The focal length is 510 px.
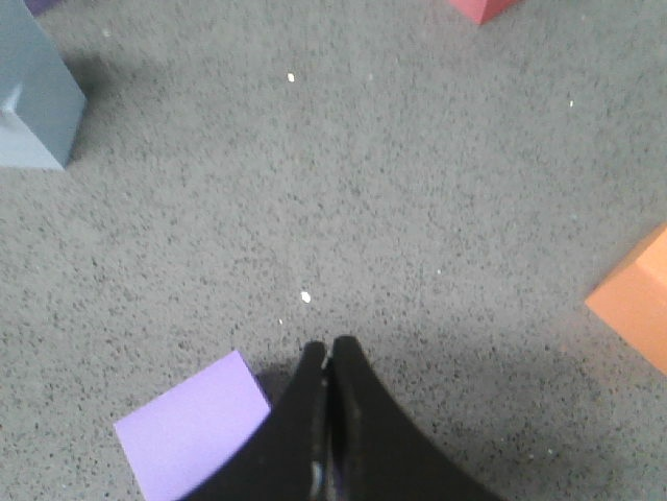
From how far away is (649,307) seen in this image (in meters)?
0.269

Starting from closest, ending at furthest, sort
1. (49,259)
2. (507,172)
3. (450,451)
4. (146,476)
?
(146,476), (450,451), (49,259), (507,172)

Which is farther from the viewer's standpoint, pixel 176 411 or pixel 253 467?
pixel 176 411

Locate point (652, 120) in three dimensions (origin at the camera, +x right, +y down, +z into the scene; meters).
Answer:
(0.230, -0.084, 0.370)

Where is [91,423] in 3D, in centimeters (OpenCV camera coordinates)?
(-12.9, 10.0, 28.0)

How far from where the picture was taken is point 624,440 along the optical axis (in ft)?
0.909

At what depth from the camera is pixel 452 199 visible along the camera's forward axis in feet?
1.119

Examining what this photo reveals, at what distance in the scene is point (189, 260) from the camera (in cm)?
32.2

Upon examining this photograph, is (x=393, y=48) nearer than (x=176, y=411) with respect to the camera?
No

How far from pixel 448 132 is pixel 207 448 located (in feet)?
0.847

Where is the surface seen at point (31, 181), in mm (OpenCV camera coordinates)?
(-200, -38, 346)

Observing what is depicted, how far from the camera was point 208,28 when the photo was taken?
40.7 cm

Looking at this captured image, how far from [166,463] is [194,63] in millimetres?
289

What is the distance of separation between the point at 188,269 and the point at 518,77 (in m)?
0.276

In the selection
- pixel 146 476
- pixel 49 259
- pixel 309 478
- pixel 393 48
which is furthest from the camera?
pixel 393 48

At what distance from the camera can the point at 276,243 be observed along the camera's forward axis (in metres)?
0.327

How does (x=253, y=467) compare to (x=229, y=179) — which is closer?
(x=253, y=467)

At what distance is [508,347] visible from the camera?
11.76 inches

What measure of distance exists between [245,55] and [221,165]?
0.100 m

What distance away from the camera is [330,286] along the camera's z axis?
0.314 metres

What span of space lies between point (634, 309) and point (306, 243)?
0.188 m

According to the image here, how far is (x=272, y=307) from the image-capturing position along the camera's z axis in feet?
1.013

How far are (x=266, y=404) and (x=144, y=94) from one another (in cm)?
25.8
